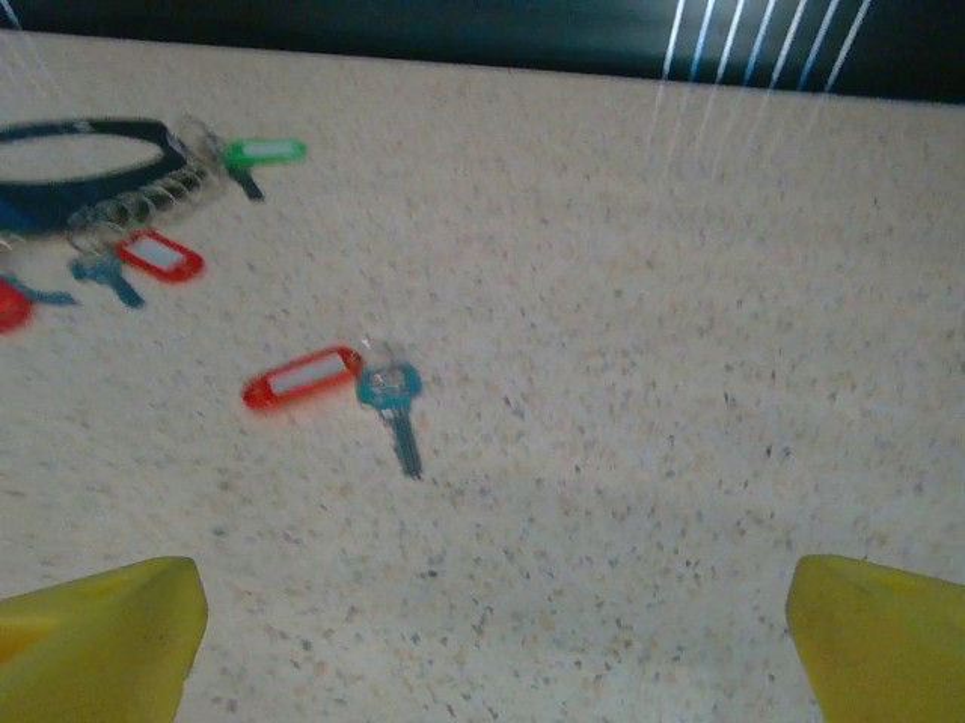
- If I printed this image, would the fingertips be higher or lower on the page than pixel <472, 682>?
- Higher
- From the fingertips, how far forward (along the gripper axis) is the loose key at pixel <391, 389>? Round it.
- 14 cm
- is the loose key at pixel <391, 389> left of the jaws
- Yes
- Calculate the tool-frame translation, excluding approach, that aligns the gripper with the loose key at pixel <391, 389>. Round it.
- Left 4 cm, down 4 cm
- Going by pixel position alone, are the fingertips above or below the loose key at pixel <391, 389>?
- Below
